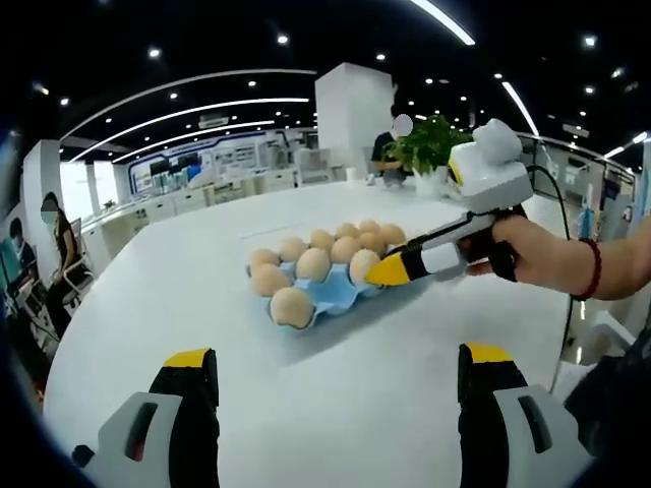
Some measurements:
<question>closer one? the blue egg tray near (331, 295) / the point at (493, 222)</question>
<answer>the point at (493, 222)</answer>
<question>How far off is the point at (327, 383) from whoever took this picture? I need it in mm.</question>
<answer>153 mm</answer>
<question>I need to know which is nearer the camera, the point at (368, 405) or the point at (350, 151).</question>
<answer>the point at (368, 405)</answer>
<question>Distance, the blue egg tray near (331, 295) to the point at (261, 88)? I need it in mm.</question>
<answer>5406 mm</answer>
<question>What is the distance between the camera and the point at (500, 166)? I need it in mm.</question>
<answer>127 mm</answer>
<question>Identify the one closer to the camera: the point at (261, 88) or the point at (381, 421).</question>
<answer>the point at (381, 421)</answer>
